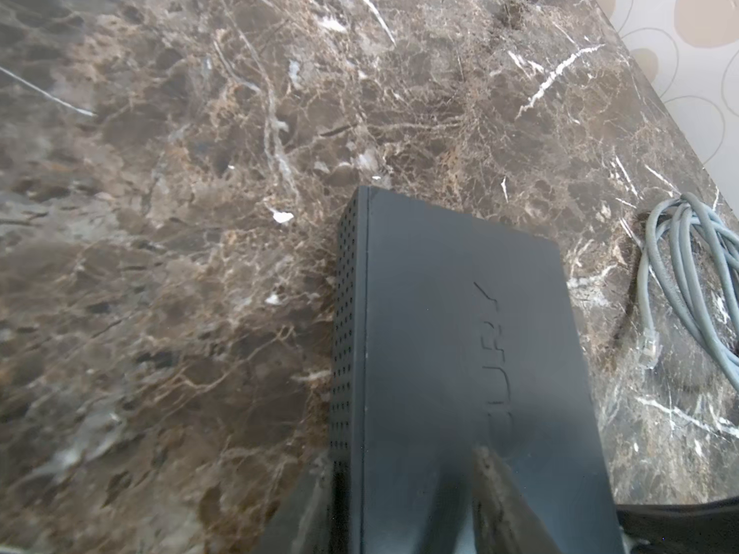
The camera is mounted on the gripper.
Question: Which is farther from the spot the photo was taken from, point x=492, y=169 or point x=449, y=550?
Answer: Probably point x=492, y=169.

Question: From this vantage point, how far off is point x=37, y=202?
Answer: Depth: 10.5 cm.

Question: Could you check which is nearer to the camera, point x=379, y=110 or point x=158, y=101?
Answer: point x=158, y=101

